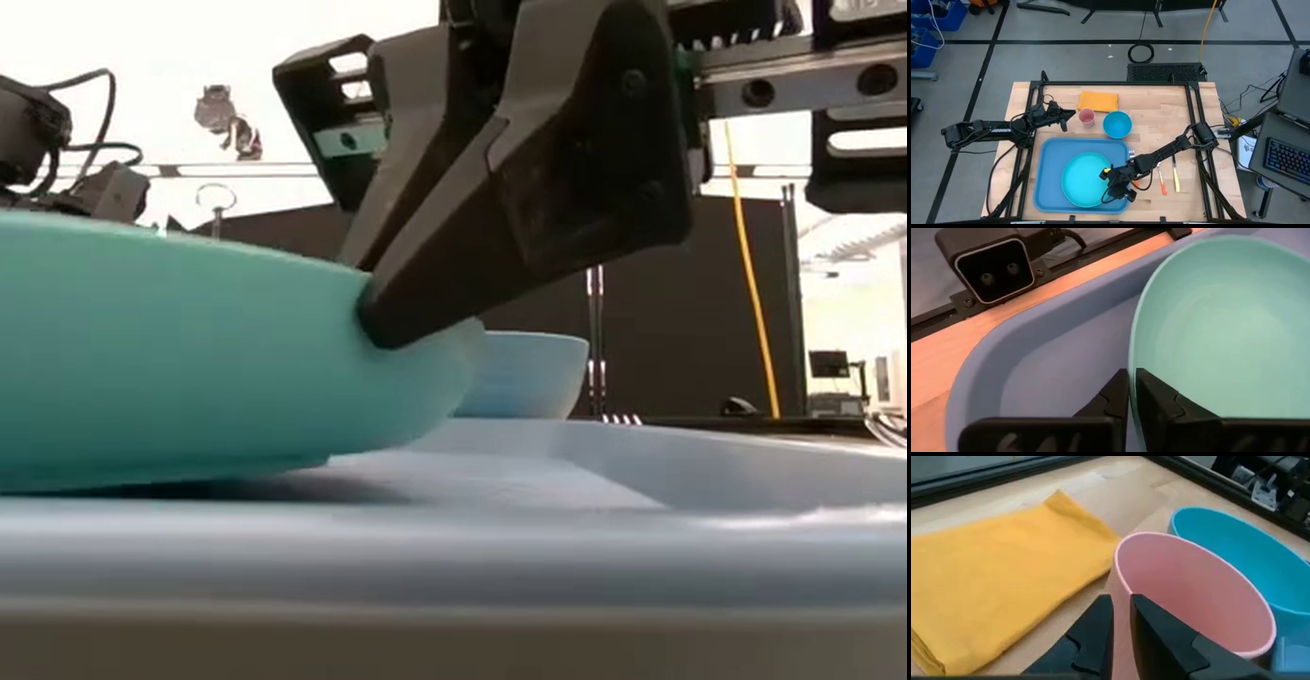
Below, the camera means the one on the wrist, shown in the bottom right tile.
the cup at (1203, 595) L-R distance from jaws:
Right: 5.4cm.
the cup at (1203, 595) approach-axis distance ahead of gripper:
6.3cm.
